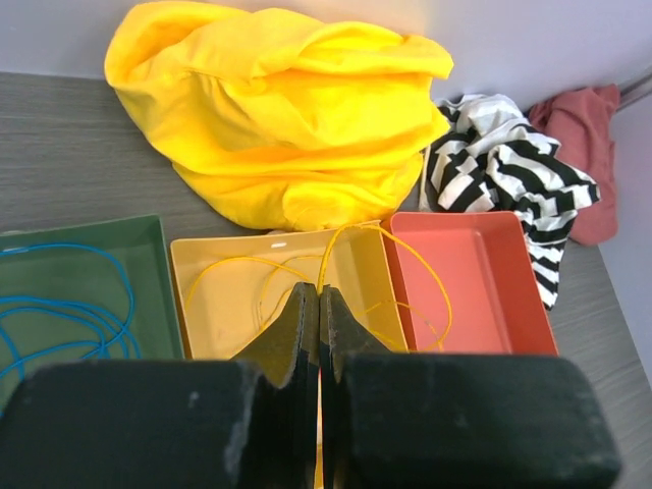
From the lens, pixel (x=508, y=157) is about 471 mm away.
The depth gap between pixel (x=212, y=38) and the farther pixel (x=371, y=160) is 100 mm.
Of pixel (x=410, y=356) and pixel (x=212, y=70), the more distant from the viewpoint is pixel (x=212, y=70).
